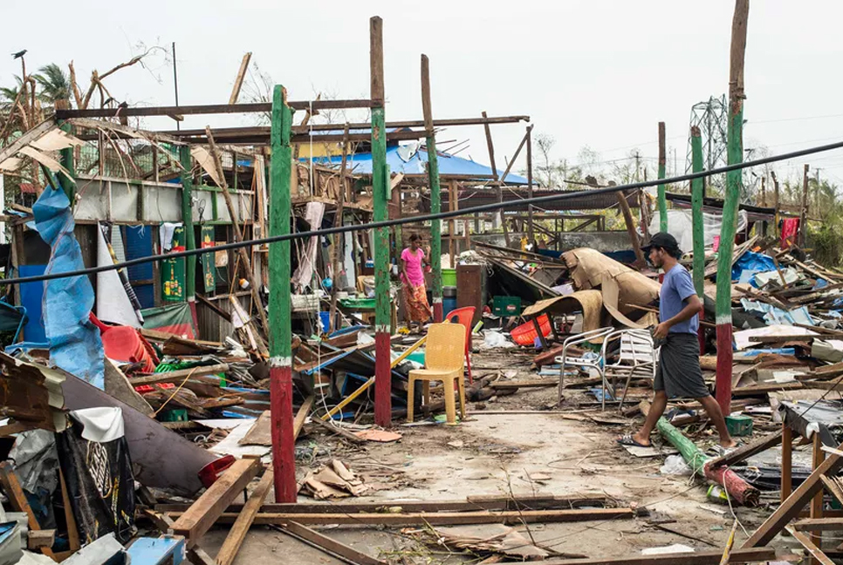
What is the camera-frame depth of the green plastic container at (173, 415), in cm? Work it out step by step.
Opposite edges: (159, 415), (188, 414)
True size across the view ~ 30.4 cm
Size in the image = sqrt((188 - 159)**2 + (415 - 414)**2) = 29 px
Focal length ~ 830 px
Distance = focal length * true size / size in the image = 830 * 30.4 / 29 = 870.1 cm
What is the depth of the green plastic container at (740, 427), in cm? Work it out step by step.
Opposite edges: (725, 424), (753, 424)
True size across the view ~ 28.3 cm
Size in the image = 753 - 725 = 28 px
Distance = focal length * true size / size in the image = 830 * 28.3 / 28 = 838.9 cm
